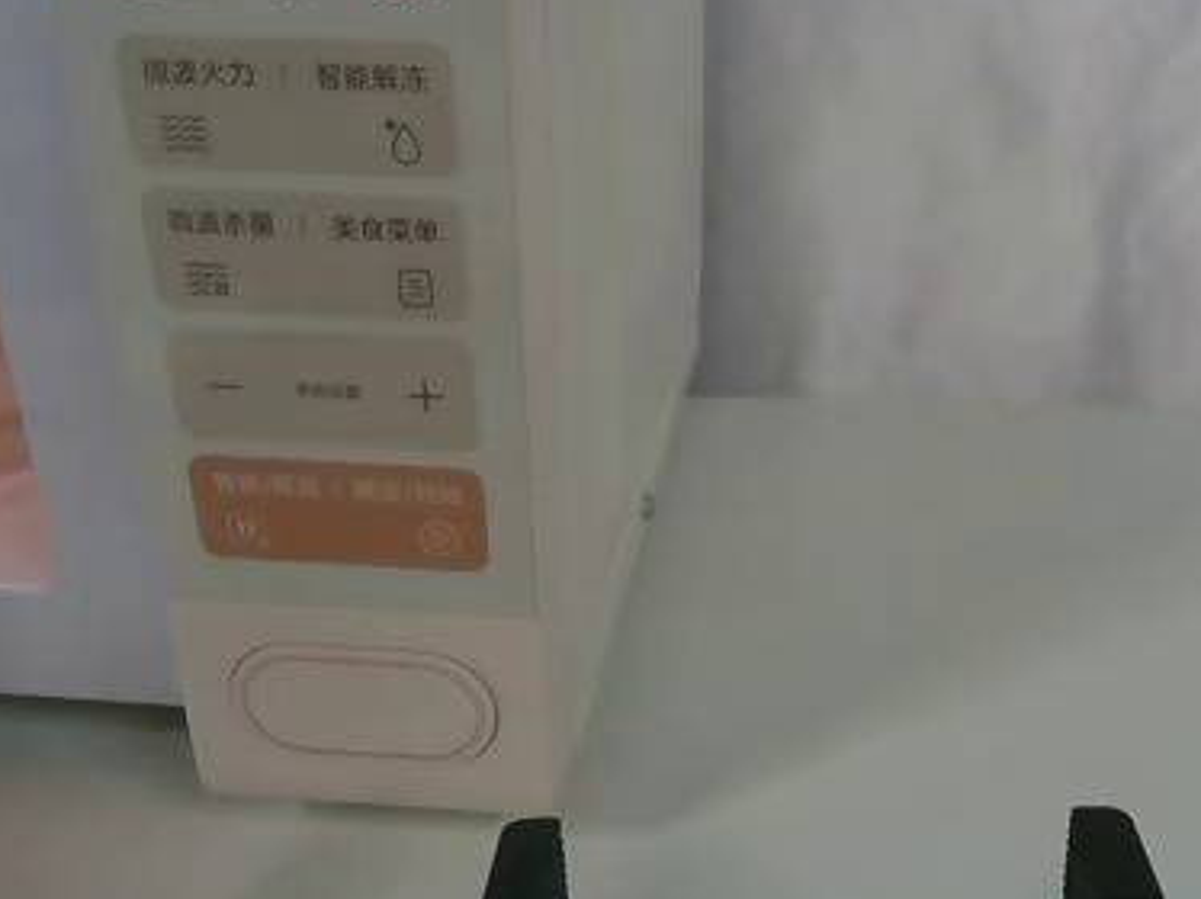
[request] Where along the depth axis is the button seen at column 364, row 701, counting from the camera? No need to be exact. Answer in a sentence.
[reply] Looking through the camera, the button seen at column 364, row 701 is about 11 inches away.
